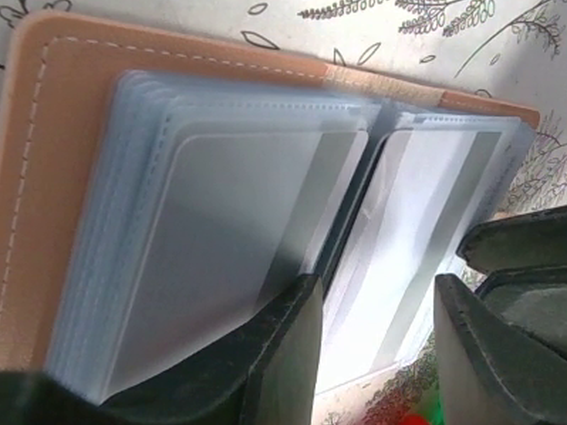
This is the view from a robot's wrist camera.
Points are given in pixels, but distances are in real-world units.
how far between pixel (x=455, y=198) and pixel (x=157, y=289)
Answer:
Around 3.6 in
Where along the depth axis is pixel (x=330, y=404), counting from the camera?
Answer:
Around 8.7 in
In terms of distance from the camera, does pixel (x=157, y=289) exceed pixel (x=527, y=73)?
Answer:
No
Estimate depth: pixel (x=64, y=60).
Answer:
Around 3.6 in
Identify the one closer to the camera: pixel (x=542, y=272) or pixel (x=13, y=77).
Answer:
Pixel (x=13, y=77)
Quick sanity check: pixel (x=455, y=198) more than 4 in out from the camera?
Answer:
Yes
